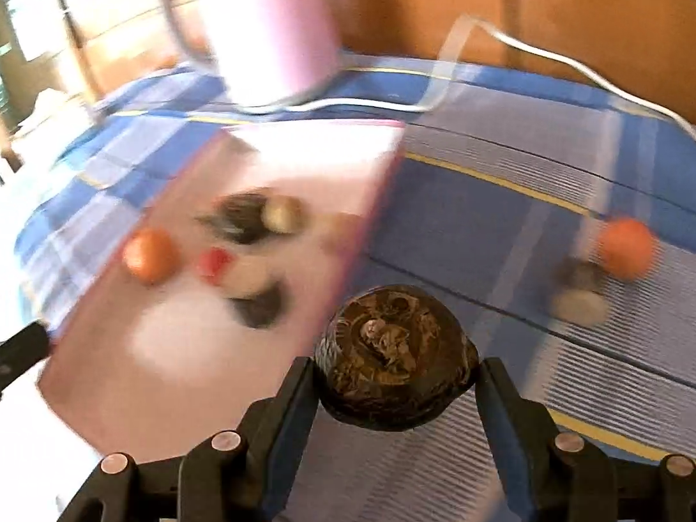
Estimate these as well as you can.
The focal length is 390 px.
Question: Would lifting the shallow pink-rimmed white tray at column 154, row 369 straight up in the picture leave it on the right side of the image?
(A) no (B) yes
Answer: A

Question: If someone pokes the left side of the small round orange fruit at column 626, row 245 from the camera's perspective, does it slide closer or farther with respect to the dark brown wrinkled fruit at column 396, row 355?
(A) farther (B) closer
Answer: A

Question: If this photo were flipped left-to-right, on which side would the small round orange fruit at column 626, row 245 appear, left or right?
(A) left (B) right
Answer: A

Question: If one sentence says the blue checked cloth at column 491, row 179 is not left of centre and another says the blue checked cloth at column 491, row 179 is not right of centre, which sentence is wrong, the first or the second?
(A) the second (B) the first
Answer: A

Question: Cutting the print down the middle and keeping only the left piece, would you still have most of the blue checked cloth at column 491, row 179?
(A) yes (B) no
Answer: B

